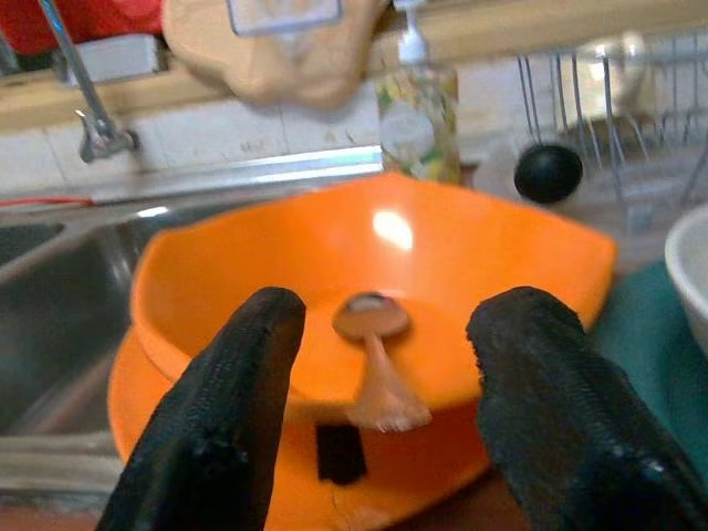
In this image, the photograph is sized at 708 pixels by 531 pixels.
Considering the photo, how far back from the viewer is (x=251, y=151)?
621mm

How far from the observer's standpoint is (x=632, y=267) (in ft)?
0.862

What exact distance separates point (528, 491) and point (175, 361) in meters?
0.112

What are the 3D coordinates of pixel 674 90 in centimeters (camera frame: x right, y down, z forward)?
(35.4, -19.1, 48.9)

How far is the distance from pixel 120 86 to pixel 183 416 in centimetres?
71.0

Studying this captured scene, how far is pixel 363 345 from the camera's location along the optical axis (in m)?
0.228

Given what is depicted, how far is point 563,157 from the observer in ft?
1.051

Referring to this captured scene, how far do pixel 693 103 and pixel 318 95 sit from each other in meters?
0.426

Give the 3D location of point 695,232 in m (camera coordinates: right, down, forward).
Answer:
(0.133, -0.012, 0.173)

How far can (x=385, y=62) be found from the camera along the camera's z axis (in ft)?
1.798

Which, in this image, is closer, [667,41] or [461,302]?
[461,302]

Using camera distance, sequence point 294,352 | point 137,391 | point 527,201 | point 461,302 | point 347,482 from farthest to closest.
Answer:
point 527,201
point 461,302
point 137,391
point 347,482
point 294,352

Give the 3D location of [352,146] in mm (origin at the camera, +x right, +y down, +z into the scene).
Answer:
(-2, -154, 590)

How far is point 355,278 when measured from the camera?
0.908 feet

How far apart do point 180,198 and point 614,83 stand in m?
0.516

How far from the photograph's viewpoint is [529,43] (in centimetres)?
50.8

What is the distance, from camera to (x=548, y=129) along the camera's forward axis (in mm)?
506

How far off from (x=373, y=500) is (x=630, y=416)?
109 mm

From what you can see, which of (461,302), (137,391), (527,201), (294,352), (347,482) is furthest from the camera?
(527,201)

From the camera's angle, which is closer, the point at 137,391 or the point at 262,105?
the point at 137,391

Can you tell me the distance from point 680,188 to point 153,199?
0.609 m

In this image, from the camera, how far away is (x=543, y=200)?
0.335m

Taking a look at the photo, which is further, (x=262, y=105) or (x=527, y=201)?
(x=262, y=105)
